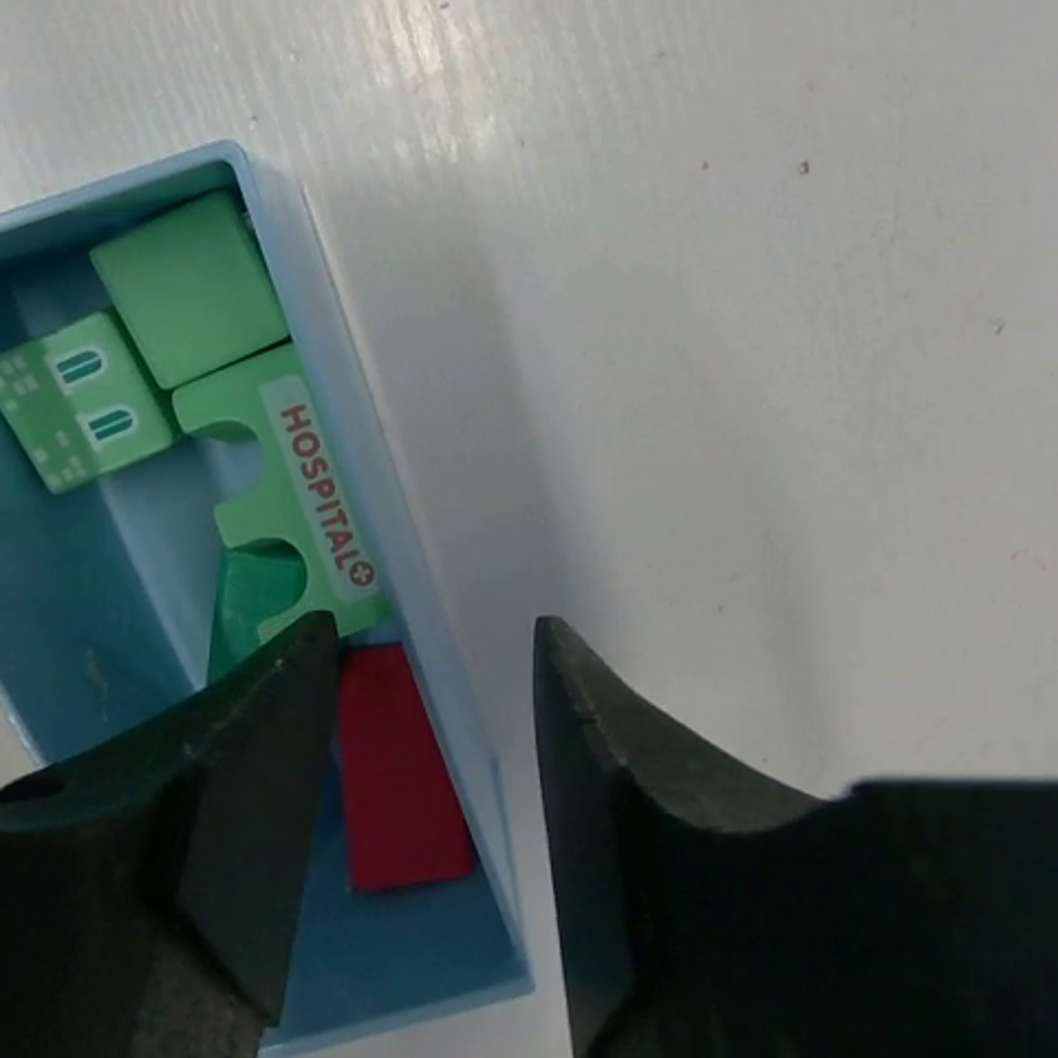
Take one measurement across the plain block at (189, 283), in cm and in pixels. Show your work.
True size ~ 2.9 cm
Endpoints: (158, 219), (228, 364)
Size in the image = sqrt((228 - 158)**2 + (364 - 219)**2) = 161 px
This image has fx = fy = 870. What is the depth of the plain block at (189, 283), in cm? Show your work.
Distance = focal length * true size / size in the image = 870 * 2.9 / 161 = 15.7 cm
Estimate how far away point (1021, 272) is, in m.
0.203
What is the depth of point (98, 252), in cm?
15.9
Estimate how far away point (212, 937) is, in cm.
7.8
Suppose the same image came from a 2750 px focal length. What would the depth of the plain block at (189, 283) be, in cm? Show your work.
Distance = focal length * true size / size in the image = 2750 * 2.9 / 161 = 49.5 cm
